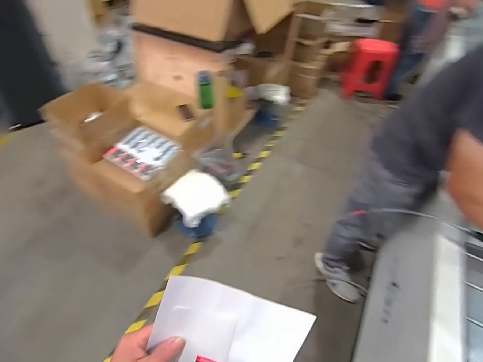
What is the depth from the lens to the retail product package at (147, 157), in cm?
141.5
